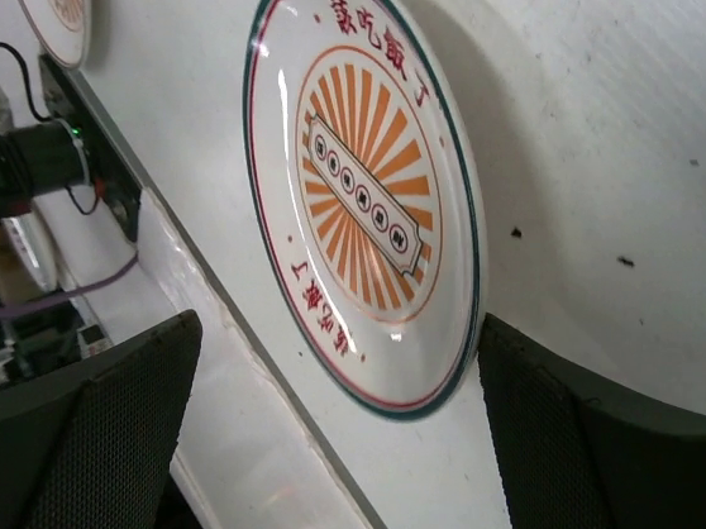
**Question:** I'm trying to tell which is farther from the camera, the surface at (427,356) or the surface at (184,32).
**Answer:** surface at (184,32)

**Question:** Estimate how far from the lens the surface at (572,175) is. Give it in inches.
**Answer:** 6.0

**Question:** Tell me which of the surface at (647,292) and the surface at (519,511) is more distant from the lens.
**Answer:** surface at (647,292)

**Question:** Looking at this photo, what's the depth of the surface at (320,108) (inches)?
**Answer:** 8.3

**Question:** Tell me the distance from the viewpoint to the surface at (395,237). Give it in inches.
**Answer:** 7.9

**Question:** How far is the surface at (320,108) from the surface at (519,511) (inches)?
**Answer:** 6.6

